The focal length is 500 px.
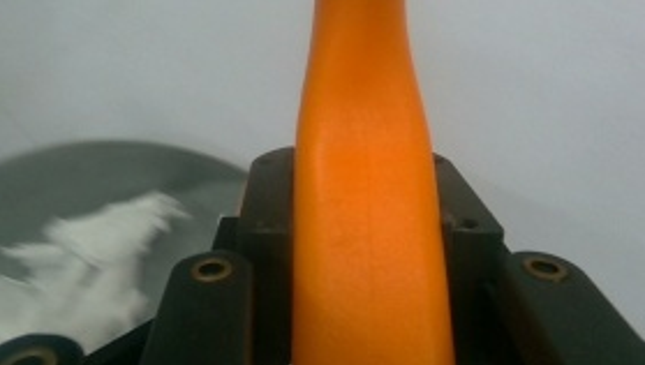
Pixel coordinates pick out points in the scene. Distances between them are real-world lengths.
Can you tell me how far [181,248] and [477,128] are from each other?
0.450ft

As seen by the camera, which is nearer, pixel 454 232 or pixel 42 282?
pixel 454 232

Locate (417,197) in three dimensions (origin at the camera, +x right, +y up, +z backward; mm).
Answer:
(15, -2, -80)

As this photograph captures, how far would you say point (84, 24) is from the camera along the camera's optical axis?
0.30m

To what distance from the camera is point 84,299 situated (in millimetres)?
206

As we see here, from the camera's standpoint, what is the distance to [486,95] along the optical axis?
227 mm

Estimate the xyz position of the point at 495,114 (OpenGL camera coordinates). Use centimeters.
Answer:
(7.5, 3.0, -22.1)

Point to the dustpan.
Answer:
[31, 220]

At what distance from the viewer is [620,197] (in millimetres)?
193

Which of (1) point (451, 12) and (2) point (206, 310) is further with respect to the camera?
(1) point (451, 12)

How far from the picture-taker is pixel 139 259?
212 mm

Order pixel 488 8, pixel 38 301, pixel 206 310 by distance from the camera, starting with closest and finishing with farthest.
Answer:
pixel 206 310 < pixel 38 301 < pixel 488 8

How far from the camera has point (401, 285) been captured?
0.07 metres

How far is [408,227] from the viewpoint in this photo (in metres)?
0.08

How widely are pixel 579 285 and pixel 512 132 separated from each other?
156 mm

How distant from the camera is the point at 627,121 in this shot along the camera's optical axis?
210 mm

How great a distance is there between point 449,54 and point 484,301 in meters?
0.19
